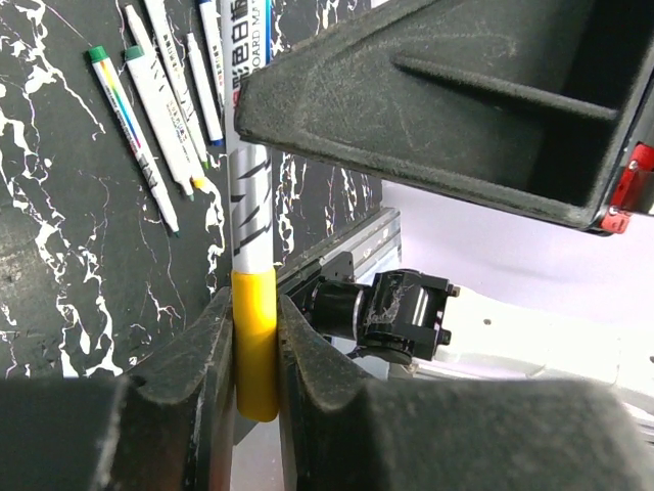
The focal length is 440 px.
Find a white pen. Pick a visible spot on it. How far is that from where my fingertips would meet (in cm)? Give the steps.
Where the fingertips would meet: at (255, 305), depth ≈ 14.9 cm
White pen: at (195, 58), depth ≈ 32.6 cm
Ahead = object depth − fingertip depth = 32.6 − 14.9 = 17.7 cm
Right of the fingertips ≈ -4.7 cm
Down from the fingertips ≈ -16.0 cm
Total distance = √(ahead² + right² + down²) = √(17.7² + (-4.7)² + (-16.0)²) = 24.3 cm
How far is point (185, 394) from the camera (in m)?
0.069
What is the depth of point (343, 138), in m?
0.094
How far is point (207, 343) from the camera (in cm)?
10.0
